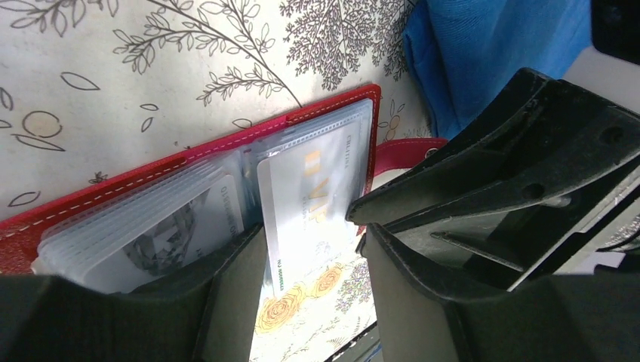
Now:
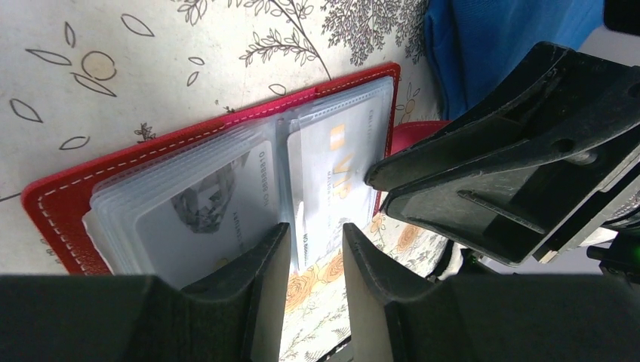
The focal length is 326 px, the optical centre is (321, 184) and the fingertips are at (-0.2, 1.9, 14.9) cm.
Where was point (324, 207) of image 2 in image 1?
[300, 232]
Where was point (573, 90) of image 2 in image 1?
[556, 120]
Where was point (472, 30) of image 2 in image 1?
[454, 46]
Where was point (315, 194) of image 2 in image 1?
[289, 220]
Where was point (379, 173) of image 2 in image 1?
[357, 210]
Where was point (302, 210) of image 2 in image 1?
[275, 237]
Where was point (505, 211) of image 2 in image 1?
[480, 251]
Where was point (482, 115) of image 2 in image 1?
[461, 148]
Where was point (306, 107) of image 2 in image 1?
[276, 137]
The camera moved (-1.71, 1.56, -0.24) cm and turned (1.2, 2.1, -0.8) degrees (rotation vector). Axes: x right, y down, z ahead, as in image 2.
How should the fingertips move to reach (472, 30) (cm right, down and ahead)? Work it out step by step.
Match in image 1: (454, 46)
Lens distortion: small
Without the rotation = (454, 46) rotated by (-1.2, -2.1, 0.8) degrees = (441, 58)
Parallax in x = 441 - 472 = -31 px
Pixels from centre = 441 - 321 = 120 px
Depth = (focal length * move right - pixels from centre * move ahead) / parallax = (326 * (-1.71) - 120 * (-0.24)) / (-31) = (-557.46 - (-28.8)) / (-31) = -528.66 / (-31) = 17.1 cm
Right of the camera = (x - centre x) * depth / focal length = (472 - 321) * 17.1 / 326 = 7.9 cm
Down from the camera = (y - centre y) * depth / focal length = (30 - 184) * 17.1 / 326 = -8.1 cm
From the fingertips = (right, down, depth) - fingertips = (7.9, -8.1, 17.1) - (-0.2, 1.9, 14.9) = (8.1, -10.0, 2.2) cm
Between the fingers? no
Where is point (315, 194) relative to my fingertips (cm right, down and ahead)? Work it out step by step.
Match in image 1: (289, 220)
Lens distortion: small
Without the rotation = (289, 220) rotated by (-1.2, -2.1, 0.8) degrees = (276, 227)
Parallax in x = 276 - 315 = -39 px
Pixels from centre = 276 - 321 = -45 px
Depth = (focal length * move right - pixels from centre * move ahead) / parallax = (326 * (-1.71) - (-45) * (-0.24)) / (-39) = (-557.46 - 10.8) / (-39) = -568.26 / (-39) = 14.6 cm
Right of the camera = (x - centre x) * depth / focal length = (315 - 321) * 14.6 / 326 = -0.3 cm
Down from the camera = (y - centre y) * depth / focal length = (194 - 184) * 14.6 / 326 = 0.4 cm
From the fingertips = (right, down, depth) - fingertips = (-0.3, 0.4, 14.6) - (-0.2, 1.9, 14.9) = (-0.1, -1.5, -0.3) cm
Between the fingers? maybe
